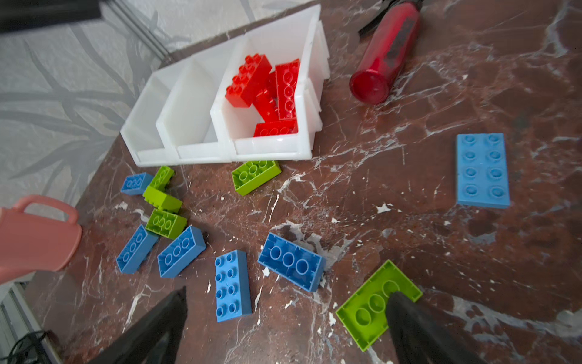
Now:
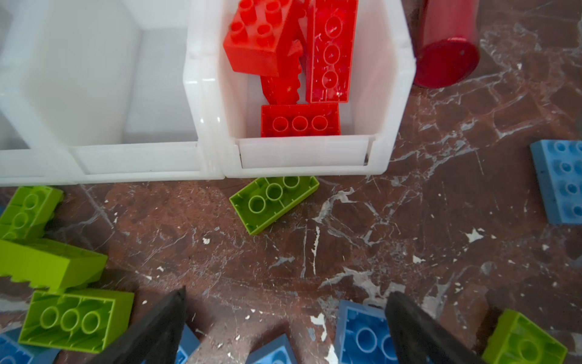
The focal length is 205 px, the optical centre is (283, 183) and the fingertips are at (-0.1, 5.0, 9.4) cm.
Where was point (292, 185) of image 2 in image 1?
[262, 165]
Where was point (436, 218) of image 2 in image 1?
[356, 194]
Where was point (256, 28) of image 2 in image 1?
[236, 85]
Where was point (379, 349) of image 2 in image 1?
[281, 259]
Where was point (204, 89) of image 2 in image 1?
[218, 115]
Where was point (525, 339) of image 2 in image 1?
[388, 280]
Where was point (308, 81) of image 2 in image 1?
[278, 107]
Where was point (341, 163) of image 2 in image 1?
[284, 151]
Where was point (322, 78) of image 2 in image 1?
[284, 105]
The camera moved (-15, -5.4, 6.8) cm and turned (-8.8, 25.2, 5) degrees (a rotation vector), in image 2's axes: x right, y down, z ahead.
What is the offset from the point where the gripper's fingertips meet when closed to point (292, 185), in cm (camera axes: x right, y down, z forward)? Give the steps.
Match in image 1: (262, 165)
Lens distortion: small
Without the rotation = (262, 165) rotated by (8.8, -25.2, -5) degrees = (154, 133)
Shift in x = 154 - 292 = -138 px
Pixels from centre = 154 - 283 = -129 px
Depth = (focal length · move right - pixels from centre · move ahead) / shift = (205 · (-15) - (-129) · 6.8) / (-138) = (-3075 - (-877.2)) / (-138) = -2197.8 / (-138) = 15.9 cm
Right of the camera = (x - centre x) · depth / focal length = (292 - 283) · 15.9 / 205 = 0.7 cm
Down from the camera = (y - centre y) · depth / focal length = (185 - 183) · 15.9 / 205 = 0.2 cm
From the fingertips = (right, down, depth) - fingertips = (0.7, 0.2, 15.9) - (-0.1, 5.0, 9.4) = (0.8, -4.8, 6.5) cm
Would the fingertips close on that exact spot? no
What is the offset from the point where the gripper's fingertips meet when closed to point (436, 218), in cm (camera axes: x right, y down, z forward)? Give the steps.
Match in image 1: (356, 194)
Lens distortion: small
Without the rotation = (356, 194) rotated by (8.8, -25.2, -5) degrees = (262, 160)
Shift in x = 262 - 436 = -174 px
Pixels from centre = 262 - 283 = -21 px
Depth = (focal length · move right - pixels from centre · move ahead) / shift = (205 · (-15) - (-21) · 6.8) / (-174) = (-3075 - (-142.8)) / (-174) = -2932.2 / (-174) = 16.9 cm
Right of the camera ≈ 12.7 cm
Down from the camera ≈ 2.7 cm
From the fingertips = (right, down, depth) - fingertips = (12.7, 2.7, 16.9) - (-0.1, 5.0, 9.4) = (12.8, -2.3, 7.5) cm
Would the fingertips close on that exact spot? no
